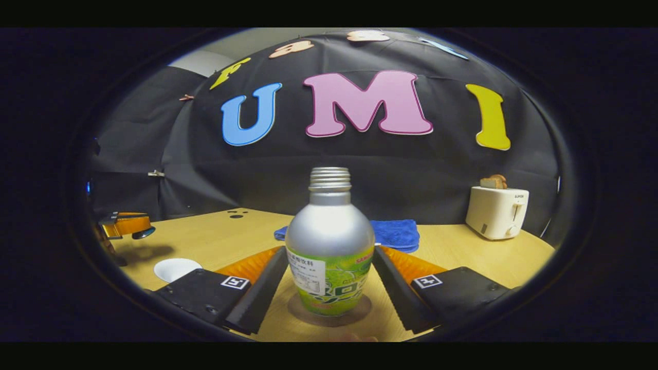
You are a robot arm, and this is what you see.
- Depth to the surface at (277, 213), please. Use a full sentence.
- The surface at (277, 213) lies at roughly 59.6 cm from the camera.
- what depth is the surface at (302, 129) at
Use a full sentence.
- The distance from the camera to the surface at (302, 129) comes out to 46.8 cm.
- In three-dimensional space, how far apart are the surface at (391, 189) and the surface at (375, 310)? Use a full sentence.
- The 3D distance between the surface at (391, 189) and the surface at (375, 310) comes to 35.2 cm.
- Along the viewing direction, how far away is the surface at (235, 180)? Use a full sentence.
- Along the camera's viewing axis, the surface at (235, 180) is 55.8 cm out.
